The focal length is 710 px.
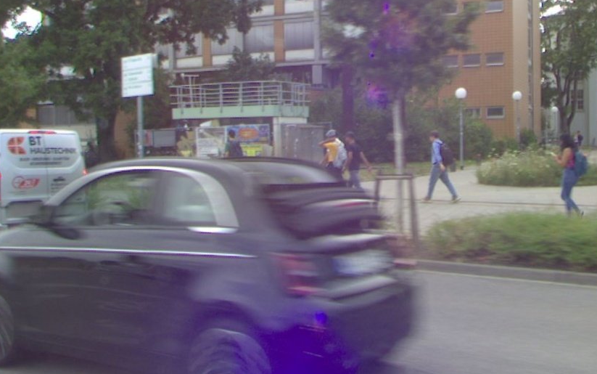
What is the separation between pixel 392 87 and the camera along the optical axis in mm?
10654

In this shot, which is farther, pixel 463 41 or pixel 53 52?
pixel 53 52

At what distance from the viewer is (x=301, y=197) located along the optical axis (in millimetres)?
4121

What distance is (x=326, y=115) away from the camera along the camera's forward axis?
36.7 metres

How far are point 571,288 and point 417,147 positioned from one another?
26495 millimetres

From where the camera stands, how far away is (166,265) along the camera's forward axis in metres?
4.39

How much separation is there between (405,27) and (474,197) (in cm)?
829

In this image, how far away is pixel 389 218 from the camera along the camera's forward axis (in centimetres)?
415

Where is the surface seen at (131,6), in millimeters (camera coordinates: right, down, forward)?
(-7211, -7533, 31200)

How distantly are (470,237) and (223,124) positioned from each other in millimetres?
18853

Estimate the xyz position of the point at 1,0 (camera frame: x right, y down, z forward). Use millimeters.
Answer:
(-12379, -7530, 30363)

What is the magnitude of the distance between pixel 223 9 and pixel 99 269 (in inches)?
1252

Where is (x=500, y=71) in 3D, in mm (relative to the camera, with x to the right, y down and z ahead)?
(14303, -7788, 49160)

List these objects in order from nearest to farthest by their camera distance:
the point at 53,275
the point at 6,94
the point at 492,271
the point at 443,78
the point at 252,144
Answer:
the point at 53,275 < the point at 492,271 < the point at 443,78 < the point at 6,94 < the point at 252,144

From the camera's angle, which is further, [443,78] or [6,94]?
[6,94]

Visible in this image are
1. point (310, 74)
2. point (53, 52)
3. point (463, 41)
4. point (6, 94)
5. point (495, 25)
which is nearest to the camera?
point (463, 41)

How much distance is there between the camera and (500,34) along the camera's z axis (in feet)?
161

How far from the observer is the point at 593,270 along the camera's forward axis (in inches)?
342

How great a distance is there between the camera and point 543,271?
28.3 ft

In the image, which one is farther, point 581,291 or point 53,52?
point 53,52

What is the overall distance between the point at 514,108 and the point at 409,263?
1875 inches

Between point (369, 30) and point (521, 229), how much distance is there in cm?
347

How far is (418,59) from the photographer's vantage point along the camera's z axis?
10.1 metres
